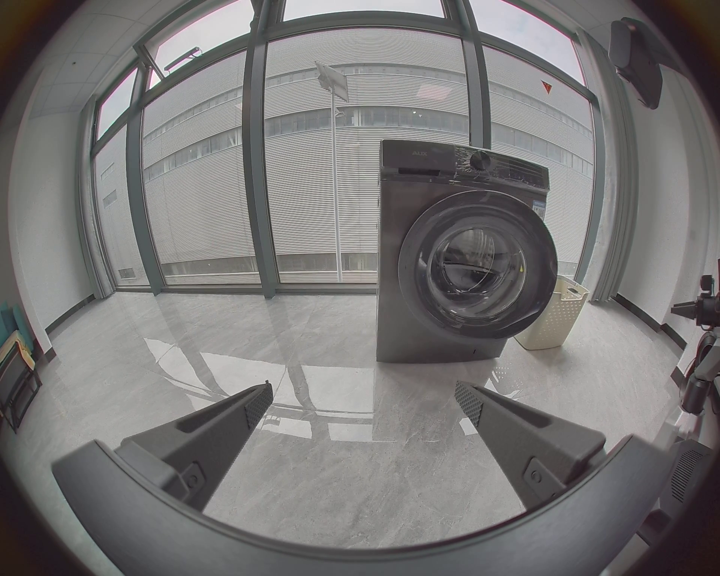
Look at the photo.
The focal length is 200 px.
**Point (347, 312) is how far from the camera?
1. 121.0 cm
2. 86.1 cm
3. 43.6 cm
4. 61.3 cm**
1

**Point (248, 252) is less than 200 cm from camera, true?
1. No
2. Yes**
2

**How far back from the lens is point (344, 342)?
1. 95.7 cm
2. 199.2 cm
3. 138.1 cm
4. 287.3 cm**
1

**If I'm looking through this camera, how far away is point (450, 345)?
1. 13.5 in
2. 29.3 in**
2

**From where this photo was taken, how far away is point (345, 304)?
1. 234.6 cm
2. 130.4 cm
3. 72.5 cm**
2

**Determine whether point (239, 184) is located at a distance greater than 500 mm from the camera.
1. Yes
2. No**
1

